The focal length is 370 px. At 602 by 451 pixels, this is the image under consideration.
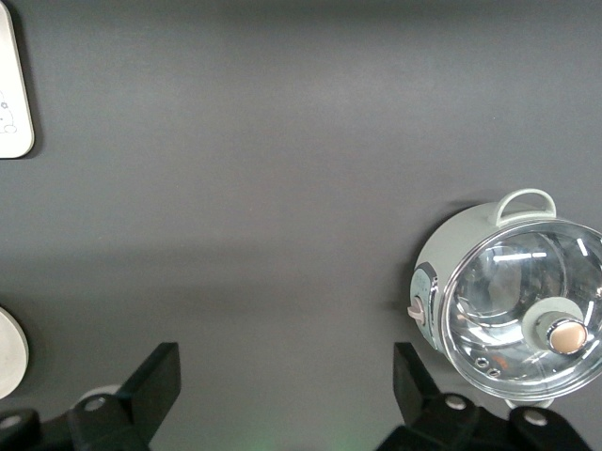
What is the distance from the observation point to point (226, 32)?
0.49 meters

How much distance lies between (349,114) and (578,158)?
34.1 cm

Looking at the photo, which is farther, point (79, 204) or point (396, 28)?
point (79, 204)

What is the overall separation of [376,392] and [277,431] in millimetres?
190

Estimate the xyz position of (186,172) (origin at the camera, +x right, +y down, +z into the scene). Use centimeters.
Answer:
(-17.3, -8.1, 53.8)

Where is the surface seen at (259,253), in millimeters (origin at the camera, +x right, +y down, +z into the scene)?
(-69, 41, 565)

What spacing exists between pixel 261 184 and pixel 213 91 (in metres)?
0.15

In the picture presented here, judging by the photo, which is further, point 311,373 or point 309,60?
point 311,373

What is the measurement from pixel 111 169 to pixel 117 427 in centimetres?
52.1

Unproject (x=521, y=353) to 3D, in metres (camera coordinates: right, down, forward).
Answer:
(0.310, 0.181, 0.513)

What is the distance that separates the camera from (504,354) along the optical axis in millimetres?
515

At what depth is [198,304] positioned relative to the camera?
58.6 centimetres

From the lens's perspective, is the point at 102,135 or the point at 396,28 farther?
the point at 102,135

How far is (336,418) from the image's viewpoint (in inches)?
24.79

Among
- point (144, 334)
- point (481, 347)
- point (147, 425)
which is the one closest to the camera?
point (147, 425)

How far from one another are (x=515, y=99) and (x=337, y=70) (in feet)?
0.84

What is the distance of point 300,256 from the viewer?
22.25 inches

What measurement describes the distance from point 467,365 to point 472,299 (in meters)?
0.12

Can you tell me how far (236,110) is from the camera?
0.52 metres

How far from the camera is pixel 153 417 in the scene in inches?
5.00

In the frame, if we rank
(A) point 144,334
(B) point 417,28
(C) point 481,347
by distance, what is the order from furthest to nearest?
(A) point 144,334 > (C) point 481,347 > (B) point 417,28

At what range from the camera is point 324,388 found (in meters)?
0.62

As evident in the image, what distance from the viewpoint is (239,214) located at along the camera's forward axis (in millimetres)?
551
